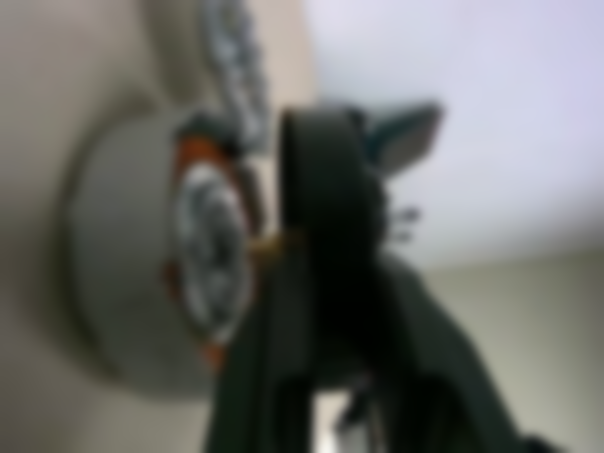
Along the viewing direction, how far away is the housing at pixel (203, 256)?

approximately 10.8 centimetres

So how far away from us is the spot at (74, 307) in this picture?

approximately 9.0 centimetres

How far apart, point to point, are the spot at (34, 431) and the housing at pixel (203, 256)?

approximately 5.4 centimetres

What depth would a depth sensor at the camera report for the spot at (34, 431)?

approximately 7.6 centimetres

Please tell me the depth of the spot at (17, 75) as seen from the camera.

approximately 8.1 centimetres

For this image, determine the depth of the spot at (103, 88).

approximately 10.9 centimetres

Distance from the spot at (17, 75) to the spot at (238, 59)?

approximately 10.8 centimetres

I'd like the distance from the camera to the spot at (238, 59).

approximately 17.3 centimetres

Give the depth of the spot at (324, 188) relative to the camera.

approximately 8.0 centimetres

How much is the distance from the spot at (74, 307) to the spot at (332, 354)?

approximately 6.3 centimetres

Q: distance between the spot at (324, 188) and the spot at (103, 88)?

approximately 7.7 centimetres

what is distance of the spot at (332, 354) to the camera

approximately 7.7 centimetres

